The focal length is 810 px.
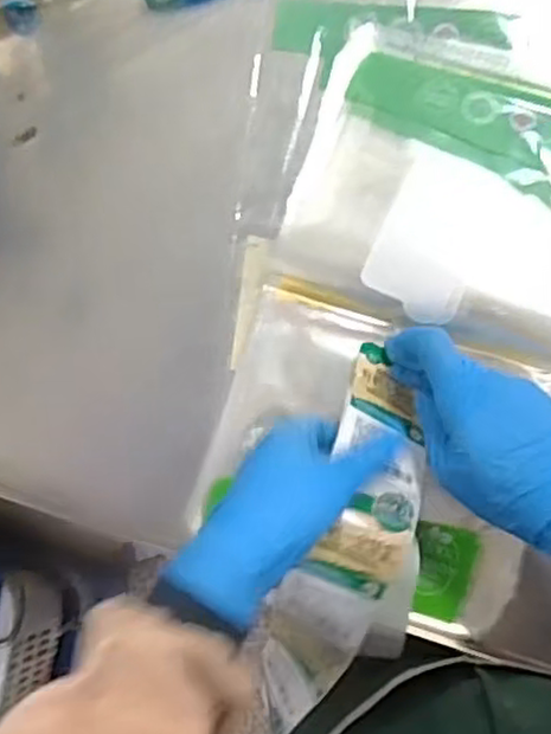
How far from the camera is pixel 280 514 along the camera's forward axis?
42.9cm

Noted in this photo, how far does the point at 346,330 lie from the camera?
0.56 m

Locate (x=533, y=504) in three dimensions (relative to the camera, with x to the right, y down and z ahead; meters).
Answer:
(0.138, 0.074, 0.427)

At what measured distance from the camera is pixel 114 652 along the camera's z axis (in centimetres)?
35.4

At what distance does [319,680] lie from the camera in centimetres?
54.8

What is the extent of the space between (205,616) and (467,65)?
403 millimetres

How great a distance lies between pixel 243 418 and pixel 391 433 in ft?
0.36

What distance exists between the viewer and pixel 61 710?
13.70 inches

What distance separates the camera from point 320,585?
19.45 inches

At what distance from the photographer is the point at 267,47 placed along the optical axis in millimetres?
601

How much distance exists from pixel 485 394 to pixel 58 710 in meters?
0.28

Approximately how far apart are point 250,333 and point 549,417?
0.686 feet

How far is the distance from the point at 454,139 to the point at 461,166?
0.02 meters

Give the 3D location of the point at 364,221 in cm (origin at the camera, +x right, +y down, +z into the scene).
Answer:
(5.9, -9.4, 55.6)

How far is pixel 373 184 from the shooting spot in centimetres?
55.9

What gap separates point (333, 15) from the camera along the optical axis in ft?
1.96

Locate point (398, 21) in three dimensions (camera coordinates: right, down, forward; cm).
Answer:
(8.4, -23.3, 59.0)

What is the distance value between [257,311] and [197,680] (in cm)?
27.3
